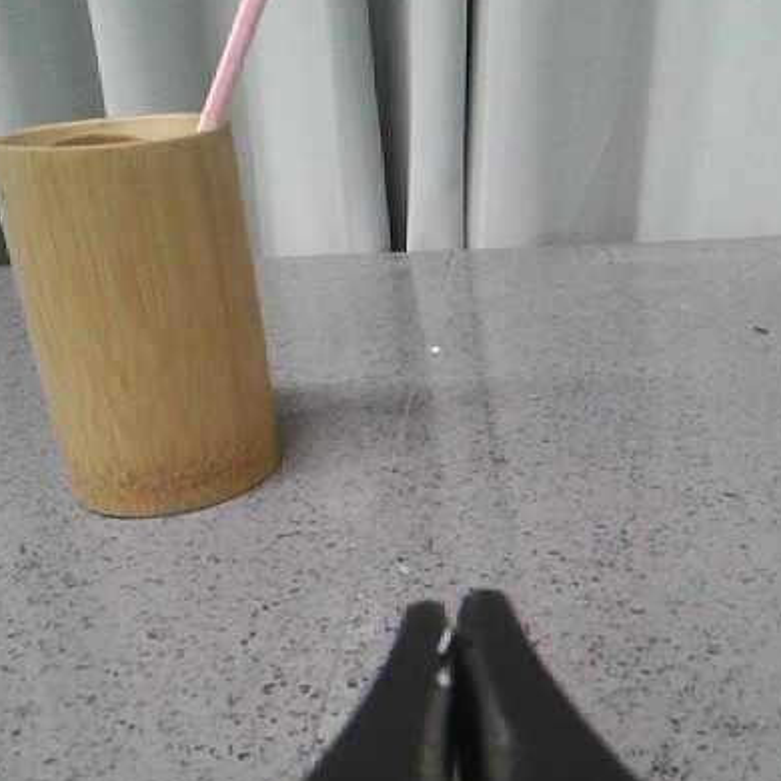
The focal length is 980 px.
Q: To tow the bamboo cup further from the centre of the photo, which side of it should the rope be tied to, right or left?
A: left
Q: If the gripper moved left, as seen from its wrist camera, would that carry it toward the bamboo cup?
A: yes
